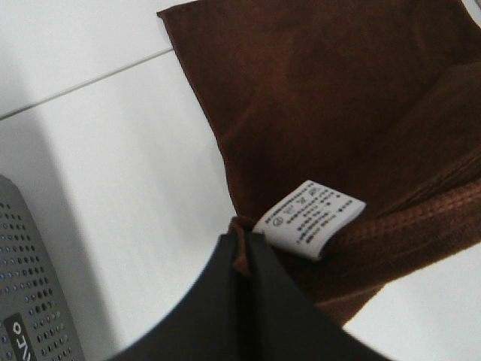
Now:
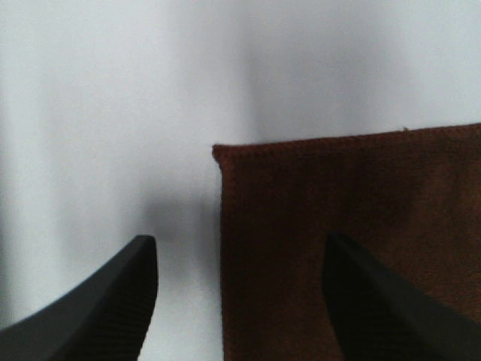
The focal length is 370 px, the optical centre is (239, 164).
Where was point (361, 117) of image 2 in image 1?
[210, 146]
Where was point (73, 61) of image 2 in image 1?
[99, 156]
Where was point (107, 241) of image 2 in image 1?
[128, 219]
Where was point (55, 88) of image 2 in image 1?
[95, 167]
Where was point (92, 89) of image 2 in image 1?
[109, 164]
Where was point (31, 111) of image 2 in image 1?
[87, 179]
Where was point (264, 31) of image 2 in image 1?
[167, 126]
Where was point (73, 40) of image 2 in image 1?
[97, 149]
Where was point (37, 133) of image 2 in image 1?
[91, 186]
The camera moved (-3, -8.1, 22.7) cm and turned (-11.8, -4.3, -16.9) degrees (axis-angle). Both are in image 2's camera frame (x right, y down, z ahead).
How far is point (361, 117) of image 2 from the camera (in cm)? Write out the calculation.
In image 1: (210, 146)
Lens distortion: small
With the camera's turn undone = (210, 146) rotated by (11.8, 4.3, 16.9) degrees = (255, 65)
Disparity in x = 255 - 361 = -106 px
Pixels from centre = 255 - 239 = 16 px
Depth = (focal length * move right - pixels from centre * move ahead) / disparity = (370 * (-3) - 16 * 22.7) / (-106) = (-1110 - 363.2) / (-106) = -1473.2 / (-106) = 13.9 cm
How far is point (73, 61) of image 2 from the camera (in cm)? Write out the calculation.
In image 1: (99, 156)
Lens distortion: small
With the camera's turn undone = (99, 156) rotated by (11.8, 4.3, 16.9) degrees = (145, 43)
Disparity in x = 145 - 73 = 72 px
Pixels from centre = 145 - 239 = -94 px
Depth = (focal length * move right - pixels from centre * move ahead) / disparity = (370 * (-3) - (-94) * 22.7) / 72 = (-1110 - (-2133.8)) / 72 = 1023.8 / 72 = 14.2 cm
